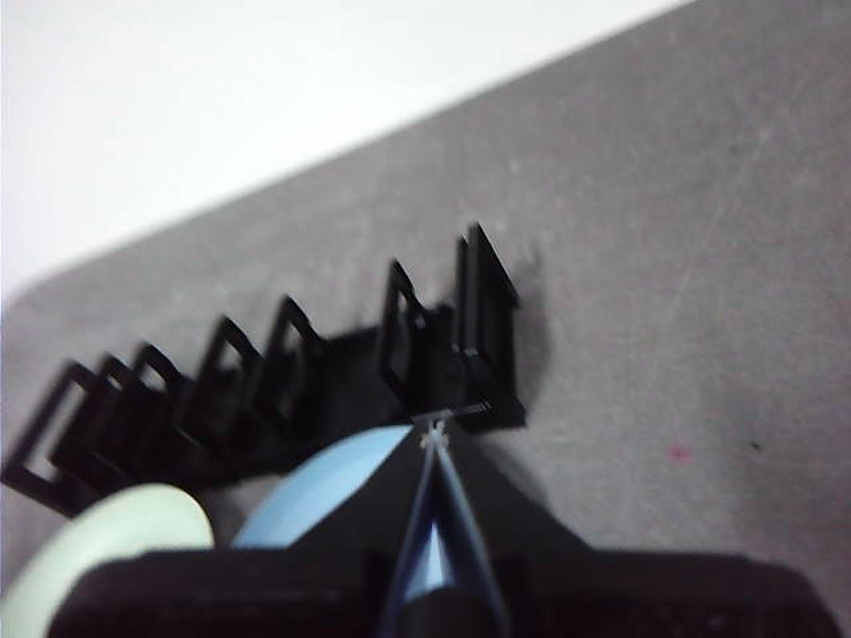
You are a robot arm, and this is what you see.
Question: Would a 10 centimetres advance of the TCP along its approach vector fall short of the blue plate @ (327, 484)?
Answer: Yep

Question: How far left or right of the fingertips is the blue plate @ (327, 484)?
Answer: Left: 7.2 centimetres

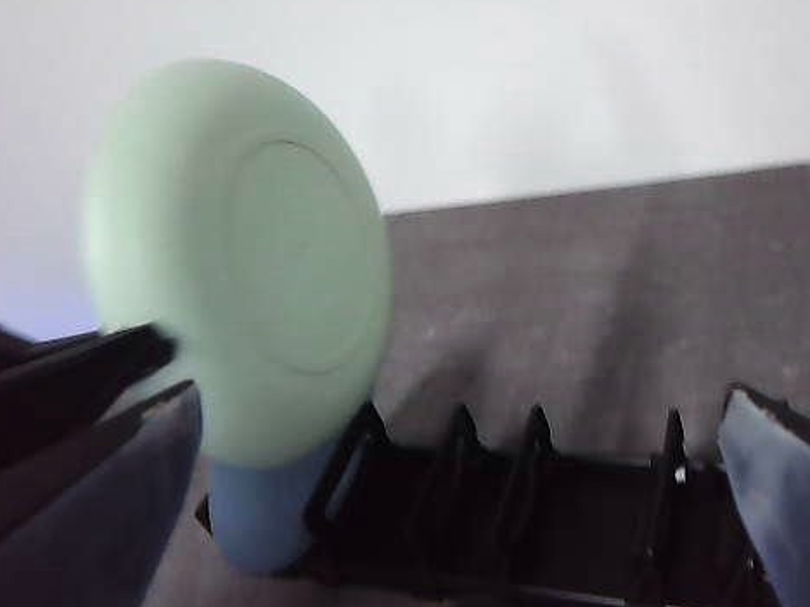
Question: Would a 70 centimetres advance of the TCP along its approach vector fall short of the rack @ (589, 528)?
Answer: Nope

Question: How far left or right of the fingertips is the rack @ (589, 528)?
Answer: Right: 8.6 centimetres

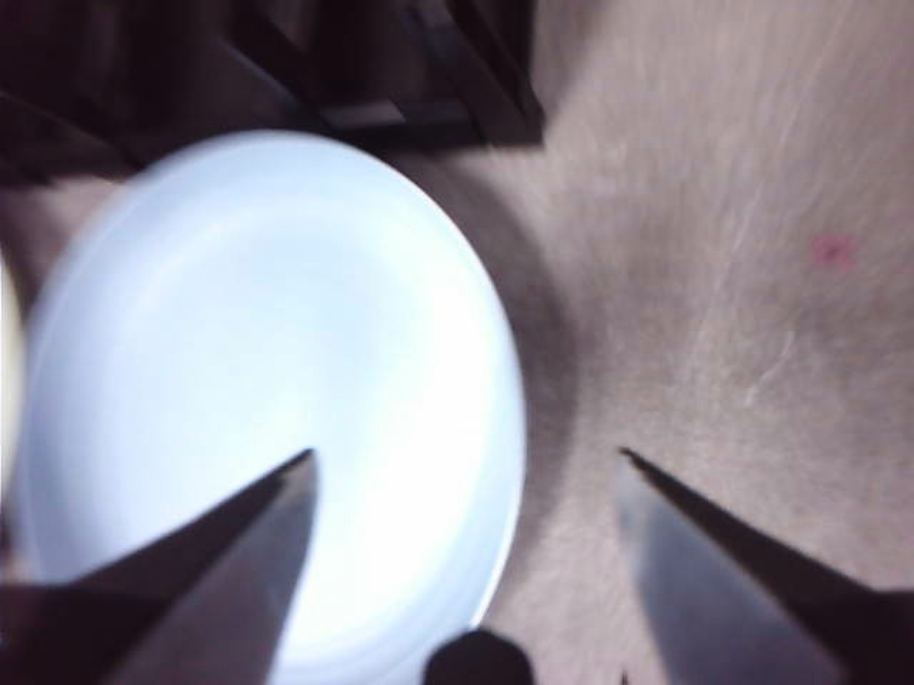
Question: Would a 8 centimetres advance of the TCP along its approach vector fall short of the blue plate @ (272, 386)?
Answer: Yep

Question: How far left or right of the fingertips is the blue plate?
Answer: Left: 7.4 centimetres

